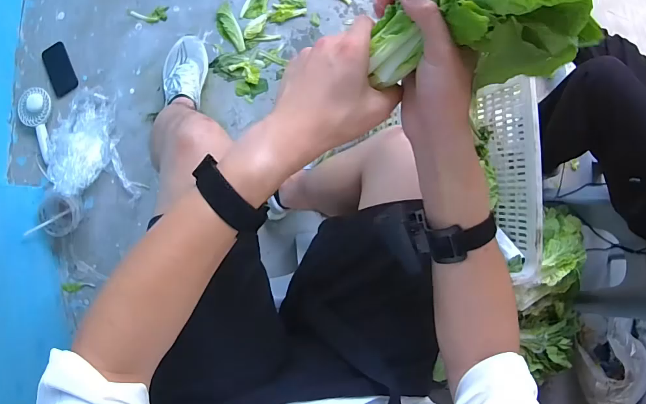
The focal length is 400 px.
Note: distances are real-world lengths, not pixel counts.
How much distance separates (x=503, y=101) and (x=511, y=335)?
0.708m

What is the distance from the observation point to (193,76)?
0.839 m

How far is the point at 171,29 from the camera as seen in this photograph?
90.4cm

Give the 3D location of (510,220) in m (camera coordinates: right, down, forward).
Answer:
(0.458, 0.056, 0.906)

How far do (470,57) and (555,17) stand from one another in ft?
0.271

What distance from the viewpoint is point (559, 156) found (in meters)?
0.990

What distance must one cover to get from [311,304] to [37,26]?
100.3 centimetres

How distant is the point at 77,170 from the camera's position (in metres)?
0.776

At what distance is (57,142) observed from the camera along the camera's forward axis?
2.459 feet

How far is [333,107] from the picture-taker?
0.990 ft

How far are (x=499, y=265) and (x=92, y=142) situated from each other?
2.871ft

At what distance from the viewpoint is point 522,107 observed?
2.708ft

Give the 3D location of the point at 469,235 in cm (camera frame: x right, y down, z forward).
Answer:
(12.9, 3.2, 33.5)

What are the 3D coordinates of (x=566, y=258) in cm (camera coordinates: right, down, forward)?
(56.1, 14.8, 79.9)

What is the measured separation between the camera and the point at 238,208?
29.4 cm

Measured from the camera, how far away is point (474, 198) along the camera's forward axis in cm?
32.5
